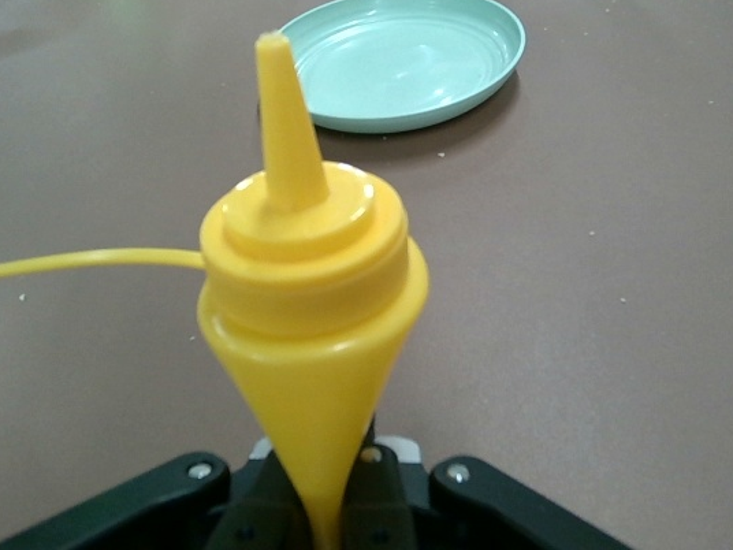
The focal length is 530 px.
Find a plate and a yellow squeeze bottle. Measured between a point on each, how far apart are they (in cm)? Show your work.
Plate: pixel (390, 60), depth ≈ 41.8 cm
Yellow squeeze bottle: pixel (315, 293), depth ≈ 9.0 cm
Difference across the image ≈ 14.1 cm
Depth difference = 41.8 - 9.0 = 32.8 cm
Straight-line distance = sqrt(difference across the image^2 + depth difference^2) = sqrt(14.1^2 + 32.8^2) = 35.7 cm
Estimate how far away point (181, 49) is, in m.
0.488
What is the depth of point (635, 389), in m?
0.218
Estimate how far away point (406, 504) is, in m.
0.095
